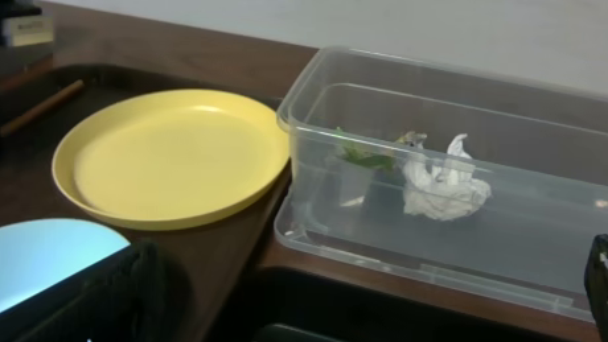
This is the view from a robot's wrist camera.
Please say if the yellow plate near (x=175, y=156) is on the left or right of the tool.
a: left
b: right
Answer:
a
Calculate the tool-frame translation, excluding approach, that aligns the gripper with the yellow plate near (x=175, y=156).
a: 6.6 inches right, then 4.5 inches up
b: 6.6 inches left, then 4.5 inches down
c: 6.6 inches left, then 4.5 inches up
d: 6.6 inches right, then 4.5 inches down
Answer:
b
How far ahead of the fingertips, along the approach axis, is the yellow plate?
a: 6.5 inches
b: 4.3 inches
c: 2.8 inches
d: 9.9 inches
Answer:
d
